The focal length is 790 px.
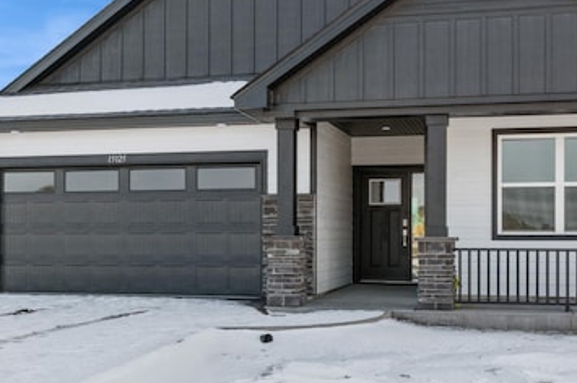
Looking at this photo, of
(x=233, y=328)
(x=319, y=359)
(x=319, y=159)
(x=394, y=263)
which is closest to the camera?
(x=319, y=359)

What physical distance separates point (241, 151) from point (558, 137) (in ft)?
16.8

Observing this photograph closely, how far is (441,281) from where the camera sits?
36.0 feet

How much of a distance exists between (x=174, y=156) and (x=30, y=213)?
3.20m

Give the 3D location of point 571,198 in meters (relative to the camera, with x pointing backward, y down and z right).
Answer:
(-11.96, 0.11, 4.29)

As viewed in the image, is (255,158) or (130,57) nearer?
(255,158)

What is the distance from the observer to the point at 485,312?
422 inches

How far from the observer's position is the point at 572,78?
409 inches

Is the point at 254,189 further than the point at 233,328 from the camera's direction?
Yes

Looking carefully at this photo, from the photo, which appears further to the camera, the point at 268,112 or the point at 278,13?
the point at 278,13

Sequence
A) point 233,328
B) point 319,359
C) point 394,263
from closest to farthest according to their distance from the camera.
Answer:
point 319,359 → point 233,328 → point 394,263

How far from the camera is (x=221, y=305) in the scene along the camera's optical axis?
1266cm

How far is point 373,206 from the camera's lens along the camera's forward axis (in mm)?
15937

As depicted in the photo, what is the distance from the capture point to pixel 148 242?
558 inches

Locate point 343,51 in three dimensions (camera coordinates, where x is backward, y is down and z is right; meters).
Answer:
(-11.16, -2.00, 0.79)

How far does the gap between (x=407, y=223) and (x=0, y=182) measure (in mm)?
7889

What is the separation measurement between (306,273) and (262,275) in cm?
137

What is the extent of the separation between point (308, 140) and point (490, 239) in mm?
3227

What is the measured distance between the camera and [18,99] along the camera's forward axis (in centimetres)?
1571

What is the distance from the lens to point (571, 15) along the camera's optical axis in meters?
10.4

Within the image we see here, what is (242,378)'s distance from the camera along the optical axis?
7588 mm

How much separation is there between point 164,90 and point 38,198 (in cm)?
311

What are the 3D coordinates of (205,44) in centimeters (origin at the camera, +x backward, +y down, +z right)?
(-1548, -291, -164)
